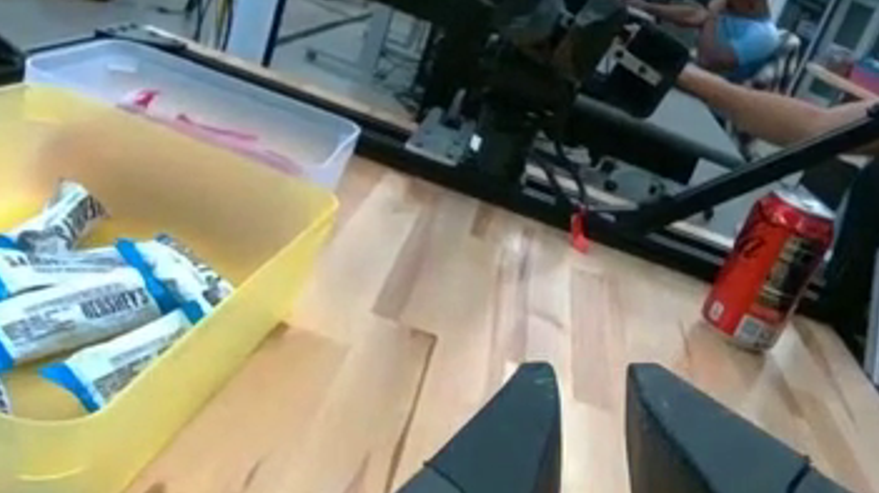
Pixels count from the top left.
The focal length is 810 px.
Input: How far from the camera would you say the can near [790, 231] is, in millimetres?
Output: 608 mm
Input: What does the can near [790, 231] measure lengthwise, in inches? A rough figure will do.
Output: 5 in
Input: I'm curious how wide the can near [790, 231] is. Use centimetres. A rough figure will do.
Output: 6 cm
